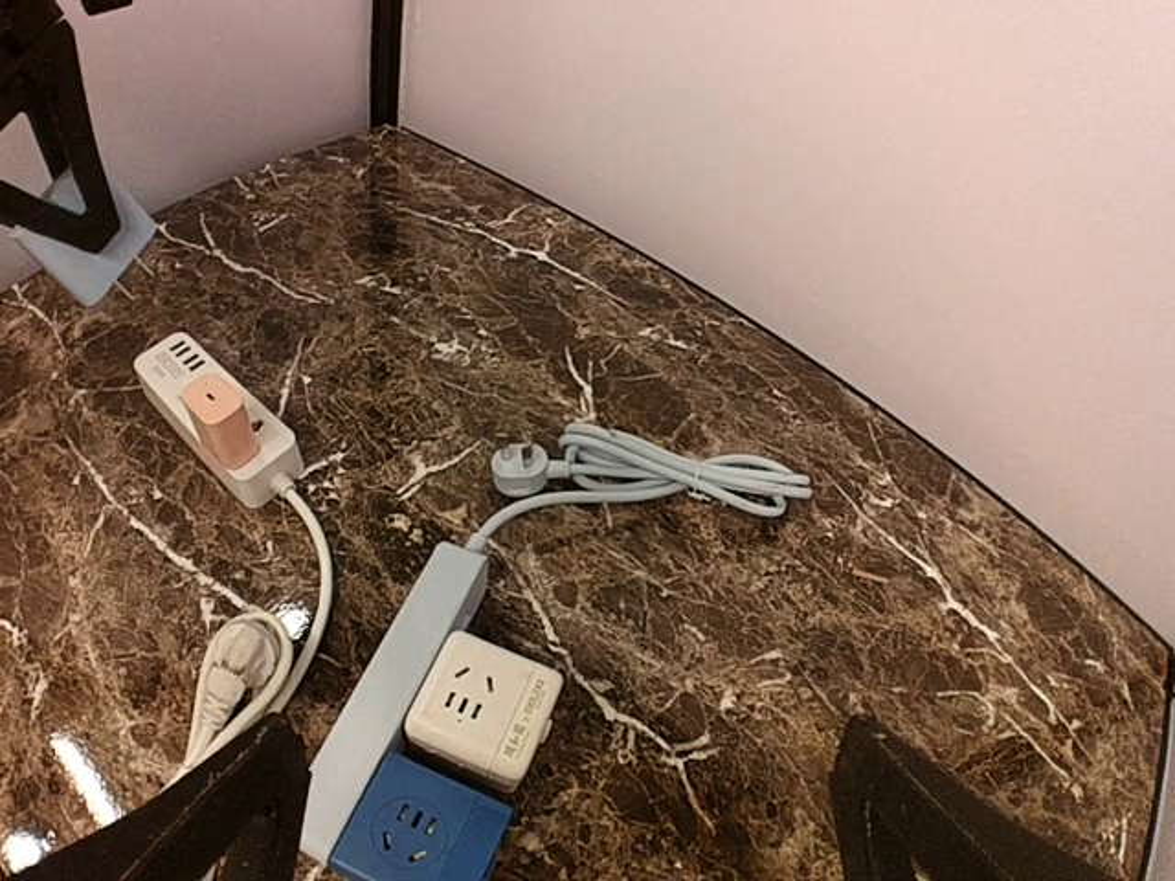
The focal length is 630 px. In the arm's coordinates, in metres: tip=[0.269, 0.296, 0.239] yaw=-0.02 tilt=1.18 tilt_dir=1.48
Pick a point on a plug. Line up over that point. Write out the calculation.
Plug: pixel (480, 716)
Where the gripper would land: (498, 842)
Error right in the image: about -0.010 m
Error up in the image: about 0.056 m
Image right, in the arm's axes = (cos(yaw), sin(yaw)) = (cos(-0.02), sin(-0.02)) = (1.000, -0.020)
Image up, in the arm's axes = (-sin(yaw), cos(yaw)) = (0.020, 1.000)
Move = error right * image right + error up * image up = -0.010 * (1.000, -0.020) + 0.056 * (0.020, 1.000) = (-0.009, 0.056) m
New position = tip + move = (0.269, 0.296) + (-0.009, 0.056) = (0.260, 0.352) m
Length of the move = sqrt((-0.009)^2 + 0.056^2) = 0.057 m
Lined up before the move (within 0.02 m)? 0.057 >= 0.02, so no
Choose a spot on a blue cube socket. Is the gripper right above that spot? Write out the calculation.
Blue cube socket: pixel (423, 826)
Where the gripper would land: (498, 842)
Error right in the image: about -0.030 m
Error up in the image: about 0.004 m
Image right, in the arm's axes = (cos(yaw), sin(yaw)) = (cos(-0.02), sin(-0.02)) = (1.000, -0.020)
Image up, in the arm's axes = (-sin(yaw), cos(yaw)) = (0.020, 1.000)
Move = error right * image right + error up * image up = -0.030 * (1.000, -0.020) + 0.004 * (0.020, 1.000) = (-0.030, 0.005) m
New position = tip + move = (0.269, 0.296) + (-0.030, 0.005) = (0.239, 0.301) m
Length of the move = sqrt((-0.030)^2 + 0.005^2) = 0.030 m
Lined up (within 0.02 m)? 0.030 >= 0.02, so no
